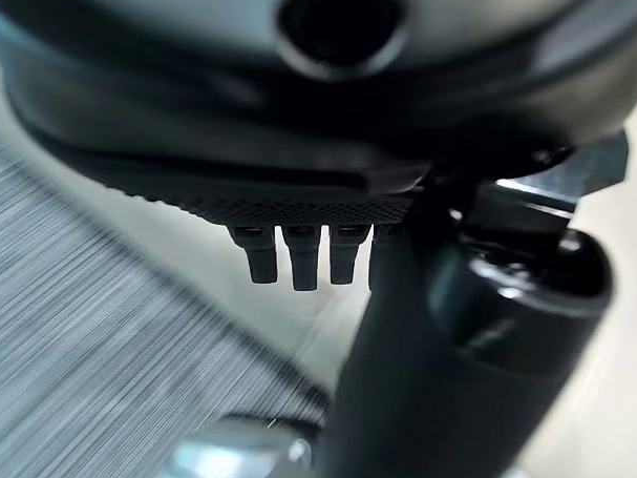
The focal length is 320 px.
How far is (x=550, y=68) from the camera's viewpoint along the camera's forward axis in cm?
5.1

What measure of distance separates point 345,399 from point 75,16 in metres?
0.10

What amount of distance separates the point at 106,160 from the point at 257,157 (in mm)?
31

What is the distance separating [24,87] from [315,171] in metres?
0.05

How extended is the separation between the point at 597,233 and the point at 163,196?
0.35 metres

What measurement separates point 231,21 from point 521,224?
2.32 inches

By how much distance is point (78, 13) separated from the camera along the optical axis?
0.05 metres

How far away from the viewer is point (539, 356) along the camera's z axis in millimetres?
61

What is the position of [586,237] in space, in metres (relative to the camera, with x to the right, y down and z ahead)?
(0.057, 0.000, 0.066)

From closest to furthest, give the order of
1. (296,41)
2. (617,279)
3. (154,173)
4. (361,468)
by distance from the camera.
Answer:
1. (296,41)
2. (154,173)
3. (361,468)
4. (617,279)

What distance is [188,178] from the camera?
70 mm

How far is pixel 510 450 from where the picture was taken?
0.07 m

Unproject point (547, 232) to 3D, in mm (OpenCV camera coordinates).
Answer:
(43, -1, 59)

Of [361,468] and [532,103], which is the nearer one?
[532,103]

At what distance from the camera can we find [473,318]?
6.1 centimetres

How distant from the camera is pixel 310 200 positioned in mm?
75

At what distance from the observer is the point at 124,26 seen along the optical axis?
0.05 m

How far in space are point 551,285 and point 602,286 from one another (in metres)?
0.01

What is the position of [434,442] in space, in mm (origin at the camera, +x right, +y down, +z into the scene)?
(30, 52, 77)

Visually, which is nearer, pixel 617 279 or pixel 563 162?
pixel 563 162

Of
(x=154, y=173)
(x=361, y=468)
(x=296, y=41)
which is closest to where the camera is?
(x=296, y=41)

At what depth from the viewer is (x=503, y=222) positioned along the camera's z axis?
0.06 meters
